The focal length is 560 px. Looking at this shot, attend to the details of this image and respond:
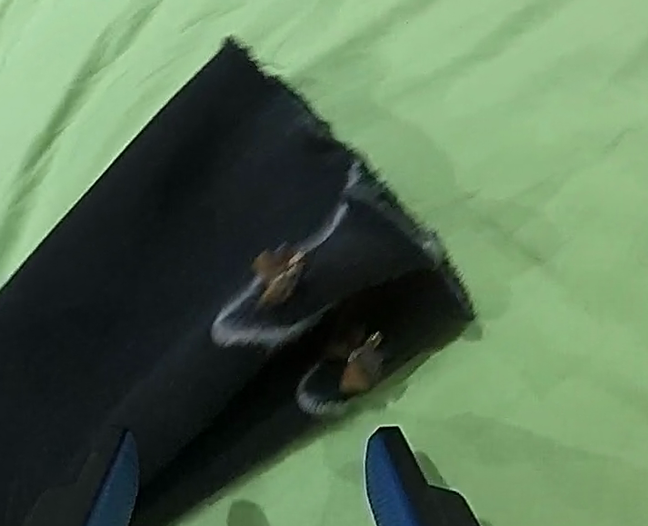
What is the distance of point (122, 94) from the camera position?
0.753 feet

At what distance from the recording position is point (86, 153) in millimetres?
232

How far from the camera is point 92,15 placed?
259 millimetres

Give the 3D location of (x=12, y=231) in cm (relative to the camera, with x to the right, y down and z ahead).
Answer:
(-15.4, -1.8, 24.8)

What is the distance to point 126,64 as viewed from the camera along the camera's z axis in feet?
0.77

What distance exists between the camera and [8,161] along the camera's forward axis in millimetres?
264

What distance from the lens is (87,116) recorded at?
0.24 meters

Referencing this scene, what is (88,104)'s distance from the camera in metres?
0.24

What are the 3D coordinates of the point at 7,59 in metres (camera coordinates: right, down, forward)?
(-0.193, -0.132, 0.293)

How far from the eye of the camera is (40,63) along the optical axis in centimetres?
27.2

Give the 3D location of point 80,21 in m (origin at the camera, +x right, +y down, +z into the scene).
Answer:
(-0.128, -0.134, 0.264)

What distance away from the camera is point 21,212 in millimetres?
248
